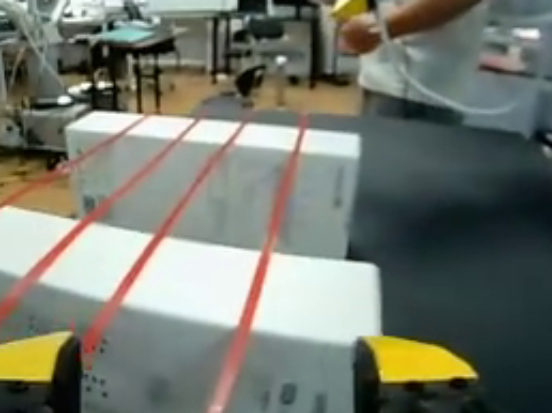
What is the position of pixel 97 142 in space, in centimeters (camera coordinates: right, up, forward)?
(-16.9, 5.9, 40.4)

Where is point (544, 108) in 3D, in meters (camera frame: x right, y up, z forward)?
(1.520, 0.490, 2.180)

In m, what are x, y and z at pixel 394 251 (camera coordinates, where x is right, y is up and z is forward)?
(0.120, -0.047, 0.447)

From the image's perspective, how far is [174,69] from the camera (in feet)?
16.82

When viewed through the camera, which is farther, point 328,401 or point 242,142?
point 242,142

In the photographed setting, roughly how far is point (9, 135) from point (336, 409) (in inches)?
119.42

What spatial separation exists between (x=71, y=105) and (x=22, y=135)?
1.311 ft

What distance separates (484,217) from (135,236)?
43.2 centimetres

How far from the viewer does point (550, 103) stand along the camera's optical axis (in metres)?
2.17

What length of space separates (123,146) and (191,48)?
16.815 ft

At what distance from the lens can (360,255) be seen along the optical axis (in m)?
0.44

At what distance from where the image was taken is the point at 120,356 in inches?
7.94

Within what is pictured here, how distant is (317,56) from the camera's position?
15.164 feet

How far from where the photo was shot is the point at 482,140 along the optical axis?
0.78 metres

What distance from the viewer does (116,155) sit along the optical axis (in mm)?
407

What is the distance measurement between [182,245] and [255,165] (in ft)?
0.55

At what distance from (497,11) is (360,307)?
52.1cm

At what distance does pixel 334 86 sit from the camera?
468.9cm

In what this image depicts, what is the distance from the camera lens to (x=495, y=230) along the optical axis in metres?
0.48

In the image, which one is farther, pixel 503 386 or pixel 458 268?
pixel 458 268

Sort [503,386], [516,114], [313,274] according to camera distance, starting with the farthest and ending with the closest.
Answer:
[516,114], [503,386], [313,274]

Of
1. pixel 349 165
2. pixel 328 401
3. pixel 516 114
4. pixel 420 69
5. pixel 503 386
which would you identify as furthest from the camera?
pixel 516 114
